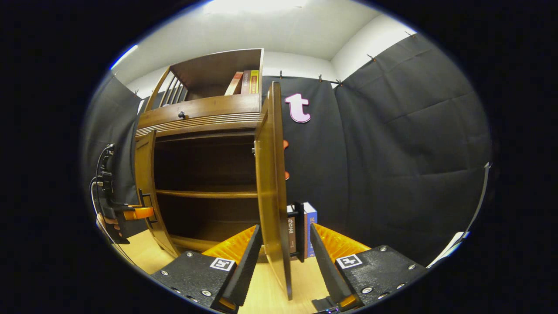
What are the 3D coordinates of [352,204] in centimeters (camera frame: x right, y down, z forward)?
(56.2, 39.0, 93.2)

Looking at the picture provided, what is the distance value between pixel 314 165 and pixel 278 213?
2.903 feet

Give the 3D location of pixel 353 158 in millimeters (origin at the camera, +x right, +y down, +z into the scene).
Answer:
(566, -10, 983)

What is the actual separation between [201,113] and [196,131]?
8.2 centimetres

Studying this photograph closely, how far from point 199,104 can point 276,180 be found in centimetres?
48.4

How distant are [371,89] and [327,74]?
4.871ft

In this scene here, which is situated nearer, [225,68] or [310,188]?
[225,68]

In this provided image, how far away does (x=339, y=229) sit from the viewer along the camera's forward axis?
939 mm

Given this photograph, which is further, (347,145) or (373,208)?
(347,145)

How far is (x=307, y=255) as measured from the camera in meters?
0.471

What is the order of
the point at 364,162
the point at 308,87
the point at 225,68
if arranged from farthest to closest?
the point at 308,87, the point at 364,162, the point at 225,68

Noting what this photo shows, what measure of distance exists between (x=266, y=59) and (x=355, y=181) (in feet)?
7.809

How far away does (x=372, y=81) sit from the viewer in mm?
720

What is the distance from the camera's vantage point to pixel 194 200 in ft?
2.648

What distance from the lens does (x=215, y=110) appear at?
427mm

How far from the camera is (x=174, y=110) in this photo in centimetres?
40.0

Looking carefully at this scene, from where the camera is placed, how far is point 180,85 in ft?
2.298

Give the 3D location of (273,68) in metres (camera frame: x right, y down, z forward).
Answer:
(-0.117, -1.594, 1.712)

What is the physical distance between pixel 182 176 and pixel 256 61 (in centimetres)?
94.9

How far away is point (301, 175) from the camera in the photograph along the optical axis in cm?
98.7

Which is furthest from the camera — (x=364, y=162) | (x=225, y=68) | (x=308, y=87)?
(x=308, y=87)

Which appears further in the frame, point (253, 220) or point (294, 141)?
point (294, 141)

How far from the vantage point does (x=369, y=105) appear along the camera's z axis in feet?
2.643
